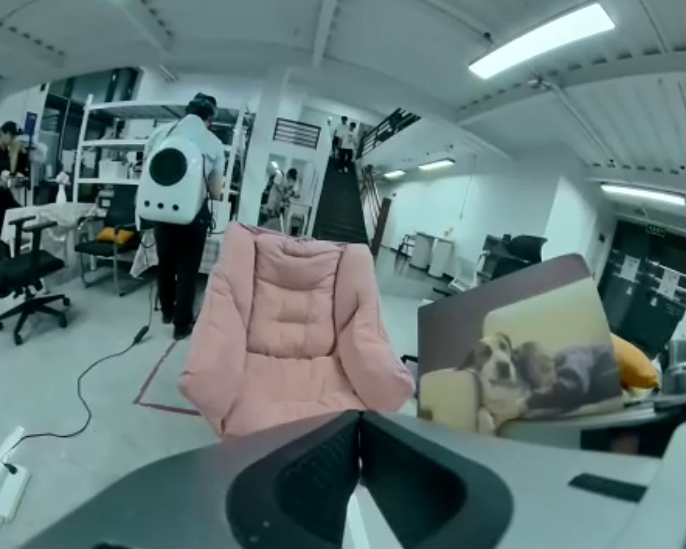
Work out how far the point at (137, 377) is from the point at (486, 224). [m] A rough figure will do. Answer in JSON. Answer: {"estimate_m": 4.6}
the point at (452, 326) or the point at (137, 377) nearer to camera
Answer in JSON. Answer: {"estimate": "point at (452, 326)"}
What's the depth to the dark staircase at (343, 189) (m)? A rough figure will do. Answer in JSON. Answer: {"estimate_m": 5.6}
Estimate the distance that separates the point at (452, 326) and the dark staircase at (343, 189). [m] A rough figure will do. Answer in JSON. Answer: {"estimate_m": 5.8}
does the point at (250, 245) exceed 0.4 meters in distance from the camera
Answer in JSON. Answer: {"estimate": true}
